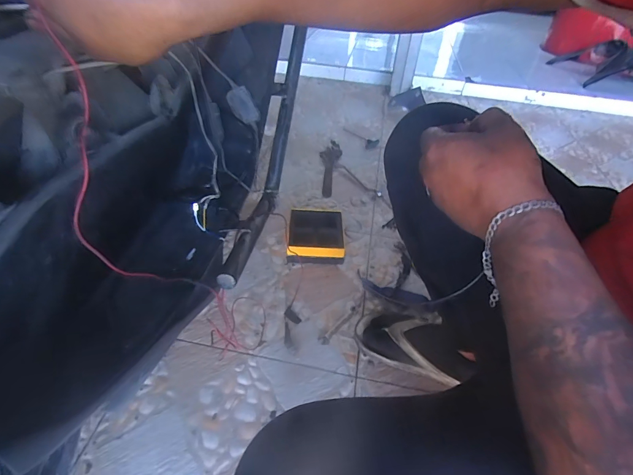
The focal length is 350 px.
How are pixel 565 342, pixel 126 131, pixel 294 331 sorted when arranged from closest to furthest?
pixel 565 342, pixel 126 131, pixel 294 331

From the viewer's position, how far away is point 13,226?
233mm

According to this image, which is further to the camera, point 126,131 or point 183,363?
point 183,363

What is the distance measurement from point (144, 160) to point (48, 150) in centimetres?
14.0

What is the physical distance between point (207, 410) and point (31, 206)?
0.453 metres

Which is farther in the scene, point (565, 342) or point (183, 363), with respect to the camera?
point (183, 363)

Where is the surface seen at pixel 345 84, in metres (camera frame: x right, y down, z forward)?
(0.150, -0.786, 1.785)

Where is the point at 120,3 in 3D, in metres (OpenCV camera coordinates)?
(-0.116, -0.138, 0.204)

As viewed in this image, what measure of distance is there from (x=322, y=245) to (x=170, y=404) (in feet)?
1.443

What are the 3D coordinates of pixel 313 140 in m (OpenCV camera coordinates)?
(-0.013, -0.360, 1.291)

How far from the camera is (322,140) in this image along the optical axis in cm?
129.9

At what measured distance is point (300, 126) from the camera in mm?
1364

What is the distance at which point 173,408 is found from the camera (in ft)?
1.892

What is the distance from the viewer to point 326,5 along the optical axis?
0.765ft

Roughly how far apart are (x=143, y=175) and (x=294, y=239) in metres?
0.427

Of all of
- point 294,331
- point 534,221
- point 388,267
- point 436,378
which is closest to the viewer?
point 534,221

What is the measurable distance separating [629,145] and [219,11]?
6.142 feet

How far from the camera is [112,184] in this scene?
14.38 inches

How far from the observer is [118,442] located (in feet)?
1.768

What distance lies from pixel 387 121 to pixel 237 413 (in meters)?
1.226

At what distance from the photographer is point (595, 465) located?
147mm

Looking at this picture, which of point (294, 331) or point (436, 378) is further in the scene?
point (294, 331)

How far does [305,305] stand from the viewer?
741mm
